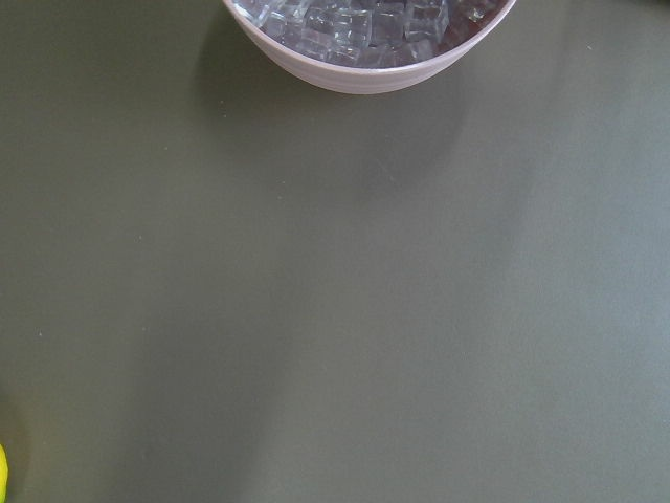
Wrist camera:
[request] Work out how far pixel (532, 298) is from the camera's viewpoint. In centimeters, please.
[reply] around 34.8 centimeters
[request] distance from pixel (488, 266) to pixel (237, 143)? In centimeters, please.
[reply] around 20.4 centimeters
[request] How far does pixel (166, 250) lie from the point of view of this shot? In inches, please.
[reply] around 13.6 inches
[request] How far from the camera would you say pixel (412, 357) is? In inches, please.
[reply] around 13.4 inches
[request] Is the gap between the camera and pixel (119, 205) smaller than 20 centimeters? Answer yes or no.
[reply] no
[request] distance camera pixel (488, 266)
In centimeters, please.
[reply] around 35.0 centimeters
